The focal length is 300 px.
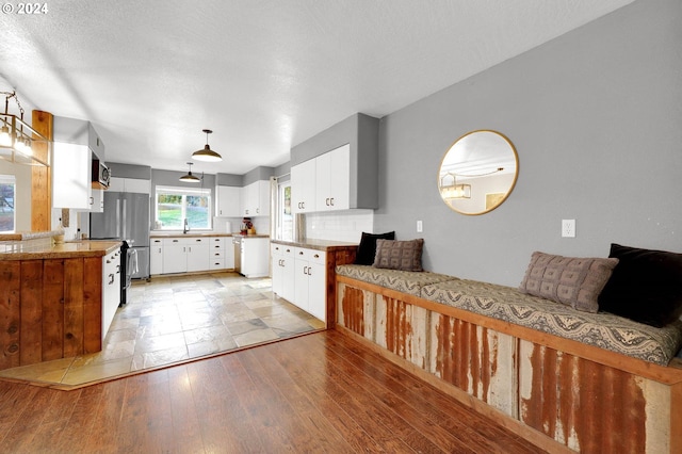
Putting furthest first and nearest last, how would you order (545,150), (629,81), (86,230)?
(86,230) → (545,150) → (629,81)

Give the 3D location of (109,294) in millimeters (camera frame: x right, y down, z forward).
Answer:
(-2455, 717, 3154)

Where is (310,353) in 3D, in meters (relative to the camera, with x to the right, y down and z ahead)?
(-0.29, 1.19, 2.82)

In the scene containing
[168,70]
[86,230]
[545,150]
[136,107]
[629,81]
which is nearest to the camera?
[629,81]

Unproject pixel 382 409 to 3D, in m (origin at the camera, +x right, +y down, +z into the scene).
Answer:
(0.27, 1.21, 1.98)

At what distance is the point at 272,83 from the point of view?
9.43 feet

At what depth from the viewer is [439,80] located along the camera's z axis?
2770 mm

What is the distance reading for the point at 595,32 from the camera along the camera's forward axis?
1.95 metres

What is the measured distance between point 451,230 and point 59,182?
4707mm

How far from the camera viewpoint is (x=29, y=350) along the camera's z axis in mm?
2496

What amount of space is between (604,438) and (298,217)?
456cm

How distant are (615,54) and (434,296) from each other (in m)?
1.95

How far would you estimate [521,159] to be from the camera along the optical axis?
2.32m

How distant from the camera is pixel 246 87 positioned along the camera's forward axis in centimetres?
297

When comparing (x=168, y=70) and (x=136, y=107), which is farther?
(x=136, y=107)

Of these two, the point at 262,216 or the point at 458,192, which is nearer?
the point at 458,192

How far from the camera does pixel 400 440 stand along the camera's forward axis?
169 cm

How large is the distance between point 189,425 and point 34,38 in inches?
114

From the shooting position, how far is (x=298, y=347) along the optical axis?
2934 mm

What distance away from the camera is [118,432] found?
1.72 m

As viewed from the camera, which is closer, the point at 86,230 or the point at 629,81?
the point at 629,81

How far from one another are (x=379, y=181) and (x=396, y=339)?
6.16ft

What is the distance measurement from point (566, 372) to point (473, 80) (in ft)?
7.70
